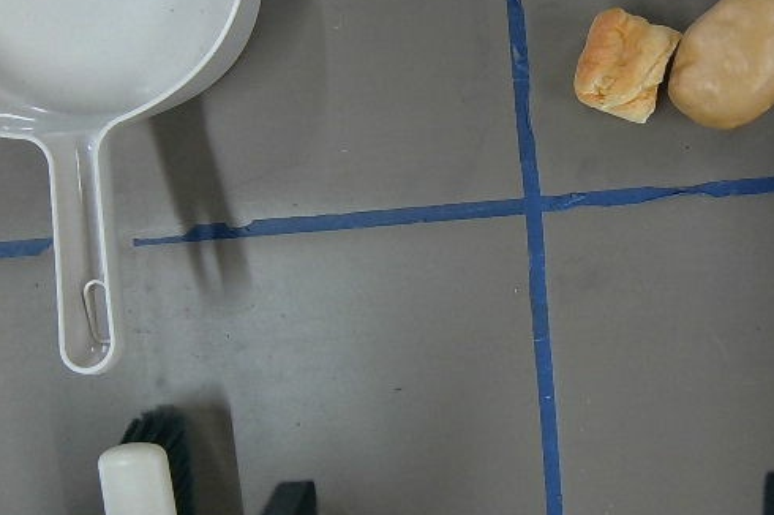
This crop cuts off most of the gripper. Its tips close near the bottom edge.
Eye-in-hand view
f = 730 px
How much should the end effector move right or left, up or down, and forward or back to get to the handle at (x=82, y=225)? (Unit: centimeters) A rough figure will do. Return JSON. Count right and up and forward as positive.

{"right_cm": -22, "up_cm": 3, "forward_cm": 23}

